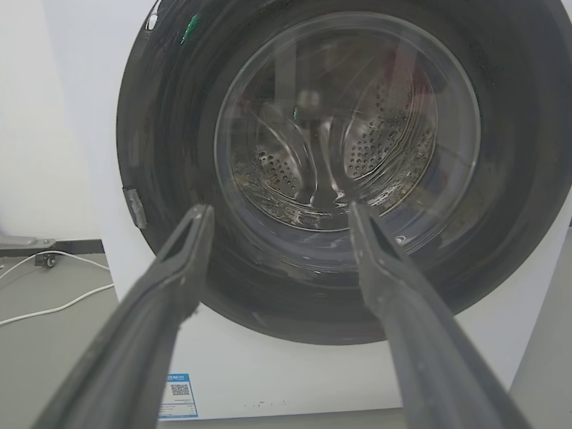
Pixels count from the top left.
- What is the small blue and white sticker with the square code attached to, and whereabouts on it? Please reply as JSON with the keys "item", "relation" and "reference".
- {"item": "blue and white sticker", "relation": "on the lower left of", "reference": "front of the white washing machine"}
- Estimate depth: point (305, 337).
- roughly 18.7 inches
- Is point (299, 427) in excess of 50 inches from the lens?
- nope
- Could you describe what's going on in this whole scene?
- A gripper with two grey fingers is held up in front of a white front-loading appliance with a big, dark-rimmed round door. Through the glass you can see a shiny metal drum with small holes in it. Off to the left there's a pale wall and a white cable running across a grey floor.
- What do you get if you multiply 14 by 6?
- Multiplying 14 by 6 gives 84.
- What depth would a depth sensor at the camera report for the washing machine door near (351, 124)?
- roughly 17.0 inches
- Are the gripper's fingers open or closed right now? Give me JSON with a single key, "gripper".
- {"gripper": "open"}
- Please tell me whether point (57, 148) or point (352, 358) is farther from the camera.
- point (57, 148)
